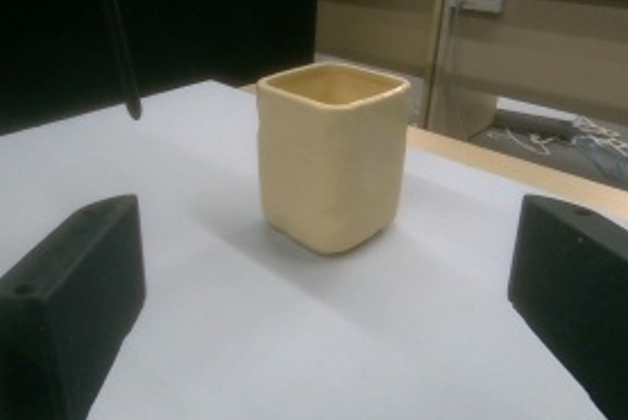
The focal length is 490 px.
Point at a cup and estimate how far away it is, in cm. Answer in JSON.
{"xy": [352, 185], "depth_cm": 31.3}
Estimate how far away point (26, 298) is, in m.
0.063
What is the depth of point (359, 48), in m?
1.876
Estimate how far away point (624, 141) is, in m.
2.046
